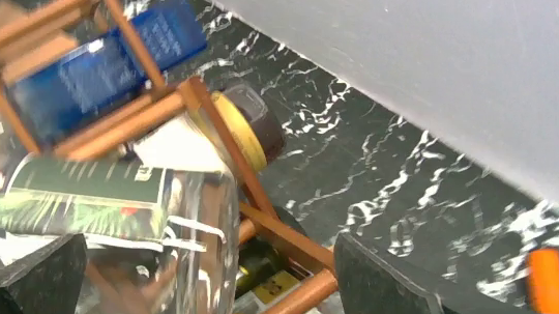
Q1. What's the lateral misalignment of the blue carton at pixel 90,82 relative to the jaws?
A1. Left 4.2 in.

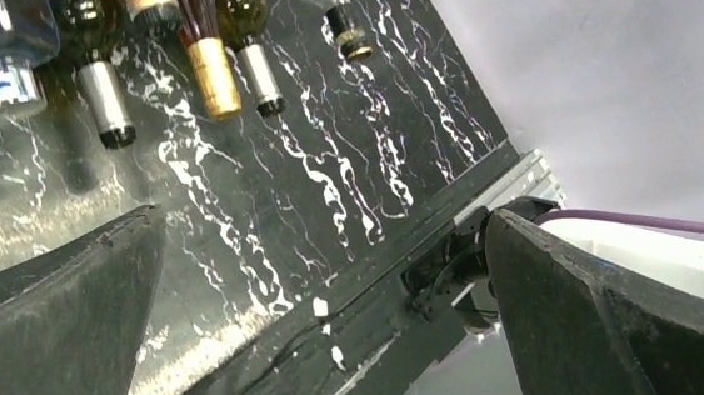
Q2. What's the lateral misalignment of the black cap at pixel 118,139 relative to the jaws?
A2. Left 6.7 in.

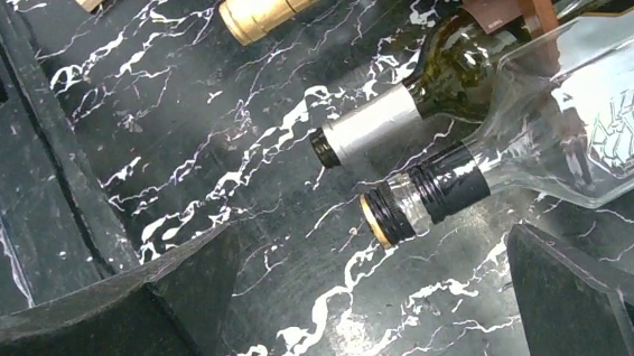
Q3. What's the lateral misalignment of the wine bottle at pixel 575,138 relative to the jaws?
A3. Right 3.1 in.

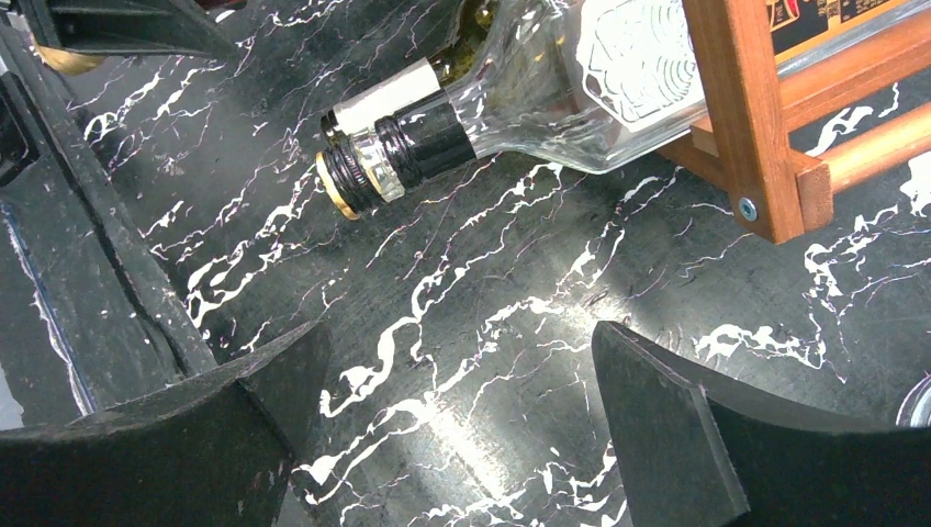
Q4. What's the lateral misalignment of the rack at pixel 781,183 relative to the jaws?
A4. Right 3.4 in.

